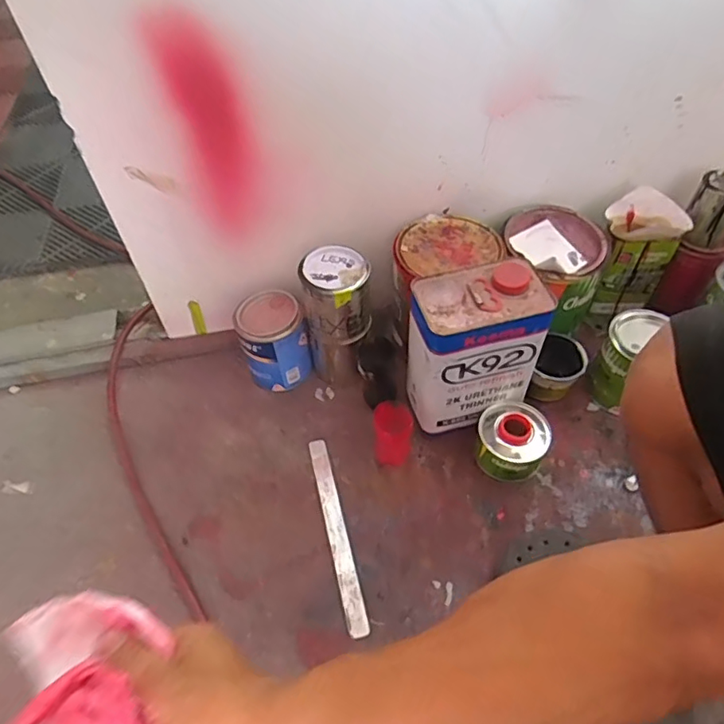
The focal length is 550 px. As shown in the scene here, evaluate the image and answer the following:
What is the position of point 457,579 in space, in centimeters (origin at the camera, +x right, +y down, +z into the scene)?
(12.6, 28.7, 72.2)

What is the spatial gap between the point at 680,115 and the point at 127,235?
0.85 meters

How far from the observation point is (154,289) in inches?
34.90

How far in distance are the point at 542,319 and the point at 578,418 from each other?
25.3cm

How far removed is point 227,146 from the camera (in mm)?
746

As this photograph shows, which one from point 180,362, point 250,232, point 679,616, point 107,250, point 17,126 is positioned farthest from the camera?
point 17,126

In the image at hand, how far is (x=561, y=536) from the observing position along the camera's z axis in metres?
0.72

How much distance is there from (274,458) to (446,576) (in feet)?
1.00

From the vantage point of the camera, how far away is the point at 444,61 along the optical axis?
0.70 m

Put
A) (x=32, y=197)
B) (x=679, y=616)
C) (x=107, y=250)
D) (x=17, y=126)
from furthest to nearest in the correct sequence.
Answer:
(x=17, y=126) > (x=32, y=197) > (x=107, y=250) > (x=679, y=616)

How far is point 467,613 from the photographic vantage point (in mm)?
312

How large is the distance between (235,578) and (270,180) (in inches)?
22.01

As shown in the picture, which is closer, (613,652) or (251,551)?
(613,652)

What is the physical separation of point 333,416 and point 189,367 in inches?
10.88

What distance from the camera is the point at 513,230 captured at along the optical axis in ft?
2.87

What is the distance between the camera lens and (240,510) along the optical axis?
78.9 centimetres

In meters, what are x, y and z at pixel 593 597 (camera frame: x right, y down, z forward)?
(0.121, 0.124, 0.288)

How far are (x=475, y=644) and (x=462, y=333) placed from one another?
419 mm

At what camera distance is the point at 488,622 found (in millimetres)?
304

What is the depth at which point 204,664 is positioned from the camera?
334 millimetres

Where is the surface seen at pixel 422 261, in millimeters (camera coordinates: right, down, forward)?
(90, -148, 806)

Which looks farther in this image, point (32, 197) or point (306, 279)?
point (32, 197)

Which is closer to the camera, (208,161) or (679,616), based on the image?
(679,616)
